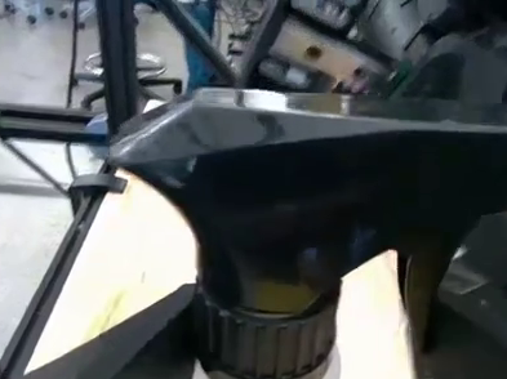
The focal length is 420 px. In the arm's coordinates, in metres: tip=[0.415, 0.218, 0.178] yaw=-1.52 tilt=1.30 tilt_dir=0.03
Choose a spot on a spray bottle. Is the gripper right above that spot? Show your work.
Spray bottle: pixel (265, 337)
Going straight down, the gripper lands: below the image
Offset right in the image ~ -0.013 m
Offset up in the image ~ -0.022 m, after correcting for the viewing angle (in raw pixels, the point is above the landing spot)
Image right, in the arm's axes = (cos(yaw), sin(yaw)) = (cos(-1.52), sin(-1.52)) = (0.051, -0.999)
Image up, in the arm's axes = (-sin(yaw), cos(yaw)) = (0.999, 0.051)
Move = offset right * image right + offset up * image up = -0.013 * (0.051, -0.999) + (-0.022) * (0.999, 0.051) = (-0.023, 0.012) m
Target = tip + move = (0.415, 0.218) + (-0.023, 0.012) = (0.392, 0.230) m
Distance to move = sqrt((-0.023)**2 + 0.012**2) = 0.026 m
Lined up (within 0.02 m)? 0.026 >= 0.02, so no
